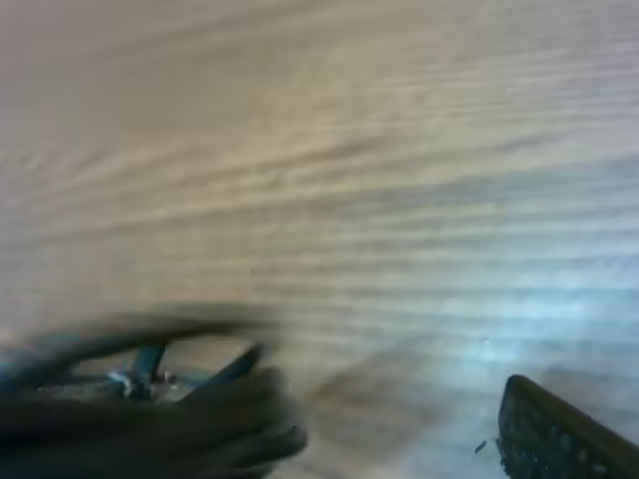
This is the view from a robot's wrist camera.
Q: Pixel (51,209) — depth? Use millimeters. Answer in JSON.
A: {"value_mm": 279}
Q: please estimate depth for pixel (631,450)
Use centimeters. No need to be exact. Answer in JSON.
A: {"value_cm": 6}
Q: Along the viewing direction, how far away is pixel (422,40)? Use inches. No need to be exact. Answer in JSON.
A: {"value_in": 8}
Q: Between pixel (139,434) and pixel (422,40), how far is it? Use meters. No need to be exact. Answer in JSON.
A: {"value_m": 0.19}
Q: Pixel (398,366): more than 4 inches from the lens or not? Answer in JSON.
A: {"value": true}
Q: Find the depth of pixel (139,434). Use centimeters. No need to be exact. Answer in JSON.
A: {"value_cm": 9}
